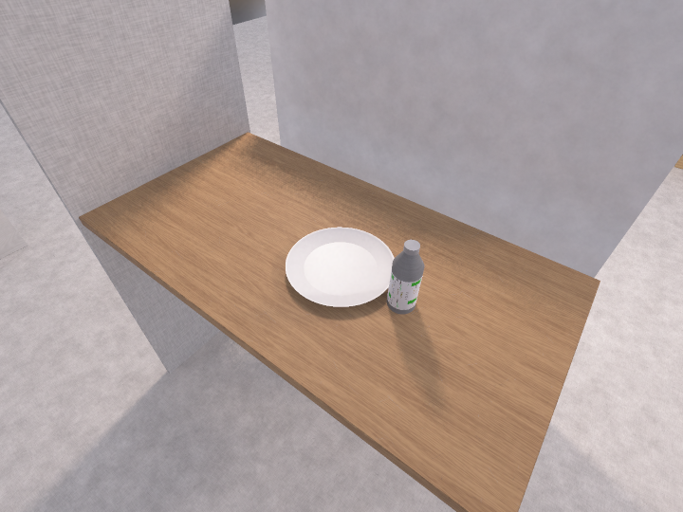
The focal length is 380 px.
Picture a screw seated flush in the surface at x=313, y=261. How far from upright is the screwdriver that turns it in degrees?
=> 0
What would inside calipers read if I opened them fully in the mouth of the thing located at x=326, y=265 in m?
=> 0.25
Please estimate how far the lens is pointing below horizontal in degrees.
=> 45
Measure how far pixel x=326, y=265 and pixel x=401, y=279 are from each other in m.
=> 0.23
